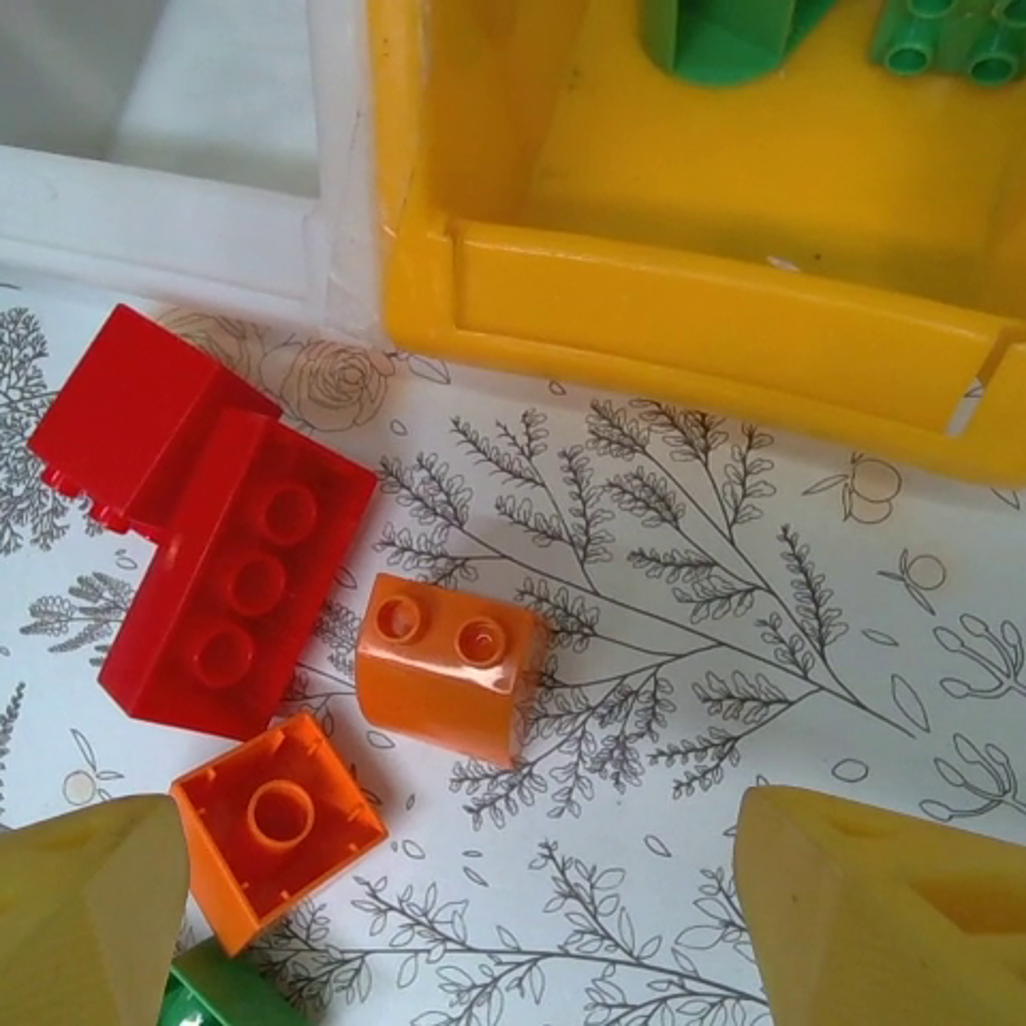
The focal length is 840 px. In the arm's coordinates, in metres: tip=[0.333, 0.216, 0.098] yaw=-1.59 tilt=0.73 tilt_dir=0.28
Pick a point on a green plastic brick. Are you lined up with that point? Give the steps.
Green plastic brick: pixel (984, 41)
Spot straight below the gripper: (557, 781)
Gap right in the picture ~ 0.095 m
Gap up in the picture ~ 0.144 m
Picture right, in the arm's axes = (cos(yaw), sin(yaw)) = (cos(-1.59), sin(-1.59)) = (-0.019, -1.000)
Picture up, in the arm's axes = (-sin(yaw), cos(yaw)) = (1.000, -0.019)
Move = gap right * picture right + gap up * picture up = 0.095 * (-0.019, -1.000) + 0.144 * (1.000, -0.019) = (0.142, -0.098) m
Target = tip + move = (0.333, 0.216) + (0.142, -0.098) = (0.475, 0.118) m
Length of the move = sqrt(0.142**2 + (-0.098)**2) = 0.173 m
Lined up (within 0.02 m)? 0.173 >= 0.02, so no
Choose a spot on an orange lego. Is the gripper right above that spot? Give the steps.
Orange lego: pixel (447, 661)
Spot straight below the gripper: (557, 781)
Gap right in the picture ~ -0.015 m
Gap up in the picture ~ 0.023 m
Picture right, in the arm's axes = (cos(yaw), sin(yaw)) = (cos(-1.59), sin(-1.59)) = (-0.019, -1.000)
Picture up, in the arm's axes = (-sin(yaw), cos(yaw)) = (1.000, -0.019)
Move = gap right * picture right + gap up * picture up = -0.015 * (-0.019, -1.000) + 0.023 * (1.000, -0.019) = (0.023, 0.015) m
Target = tip + move = (0.333, 0.216) + (0.023, 0.015) = (0.356, 0.231) m
Length of the move = sqrt(0.023**2 + 0.015**2) = 0.027 m
Lined up (within 0.02 m)? 0.027 >= 0.02, so no
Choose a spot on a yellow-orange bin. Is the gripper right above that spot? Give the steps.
Yellow-orange bin: pixel (817, 246)
Spot straight below the gripper: (557, 781)
Gap right in the picture ~ 0.062 m
Gap up in the picture ~ 0.110 m
Picture right, in the arm's axes = (cos(yaw), sin(yaw)) = (cos(-1.59), sin(-1.59)) = (-0.019, -1.000)
Picture up, in the arm's axes = (-sin(yaw), cos(yaw)) = (1.000, -0.019)
Move = gap right * picture right + gap up * picture up = 0.062 * (-0.019, -1.000) + 0.110 * (1.000, -0.019) = (0.109, -0.064) m
Target = tip + move = (0.333, 0.216) + (0.109, -0.064) = (0.442, 0.152) m
Length of the move = sqrt(0.109**2 + (-0.064)**2) = 0.126 m
Lined up (within 0.02 m)? 0.126 >= 0.02, so no
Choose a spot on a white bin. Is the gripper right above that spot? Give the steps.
White bin: pixel (172, 150)
Spot straight below the gripper: (557, 781)
Gap right in the picture ~ -0.096 m
Gap up in the picture ~ 0.163 m
Picture right, in the arm's axes = (cos(yaw), sin(yaw)) = (cos(-1.59), sin(-1.59)) = (-0.019, -1.000)
Picture up, in the arm's axes = (-sin(yaw), cos(yaw)) = (1.000, -0.019)
Move = gap right * picture right + gap up * picture up = -0.096 * (-0.019, -1.000) + 0.163 * (1.000, -0.019) = (0.165, 0.093) m
Target = tip + move = (0.333, 0.216) + (0.165, 0.093) = (0.498, 0.309) m
Length of the move = sqrt(0.165**2 + 0.093**2) = 0.189 m
Lined up (within 0.02 m)? 0.189 >= 0.02, so no
